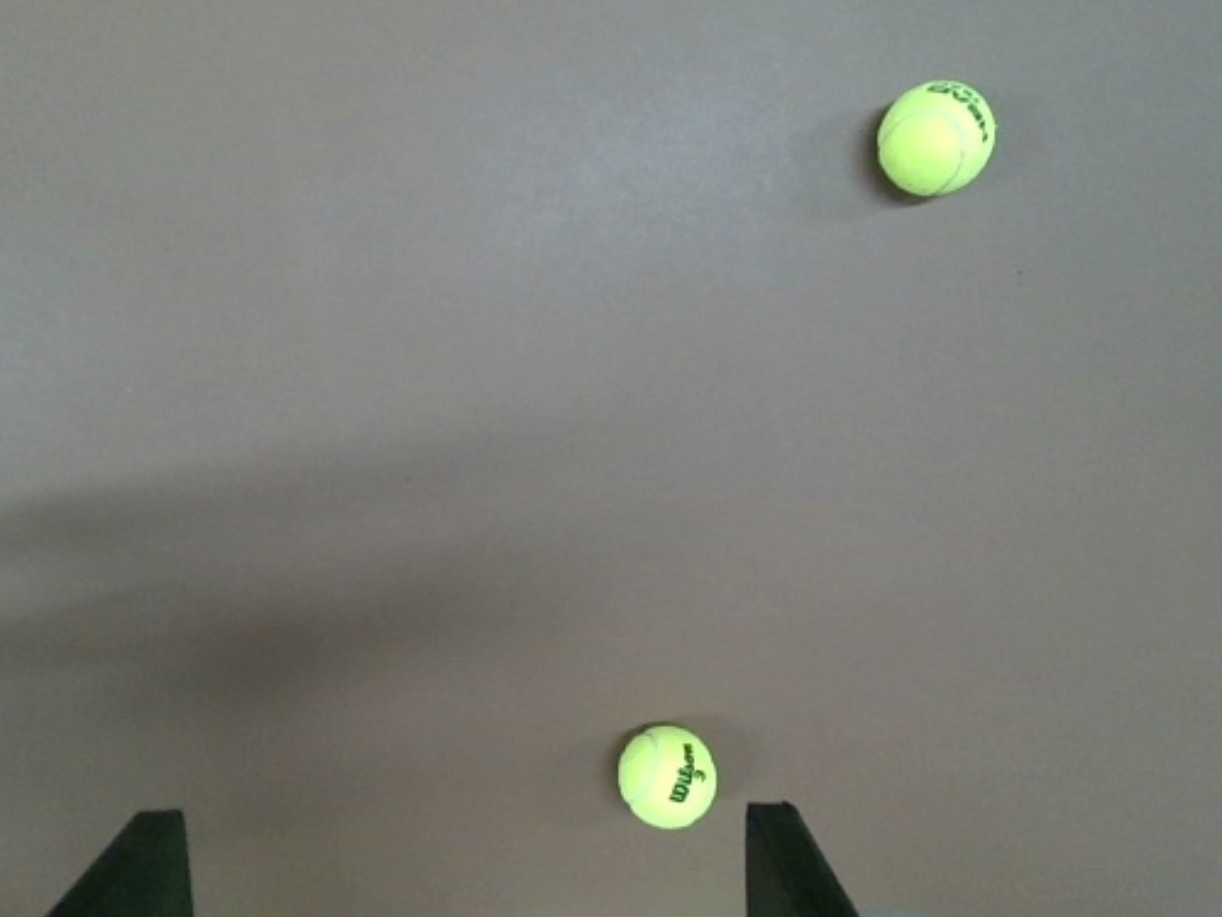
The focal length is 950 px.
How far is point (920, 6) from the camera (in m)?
0.590
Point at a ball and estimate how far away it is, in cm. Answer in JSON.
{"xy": [942, 128], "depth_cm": 55.3}
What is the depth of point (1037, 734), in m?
0.694
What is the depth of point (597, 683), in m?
0.683
